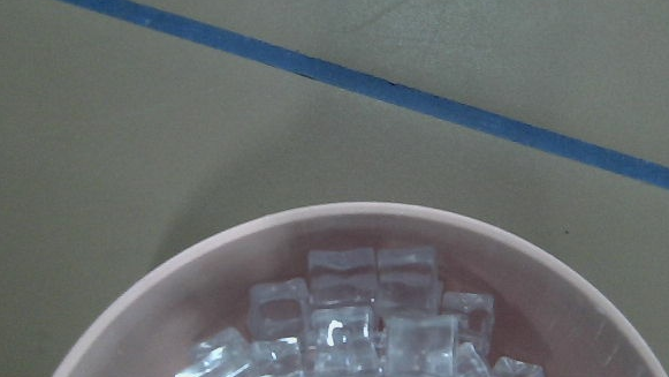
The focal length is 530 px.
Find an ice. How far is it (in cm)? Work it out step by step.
Location: (343, 279)
Edge pixels: (309, 279), (377, 275)
Size in the image = √((377 − 309)² + (279 − 275)²) = 68 px
Actual size ≈ 2.5 cm
Distance = focal length × actual size ÷ size in the image = 530 × 2.5 ÷ 68 = 19.5 cm
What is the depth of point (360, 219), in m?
0.157
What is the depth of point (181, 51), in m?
0.249
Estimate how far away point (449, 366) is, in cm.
18.9
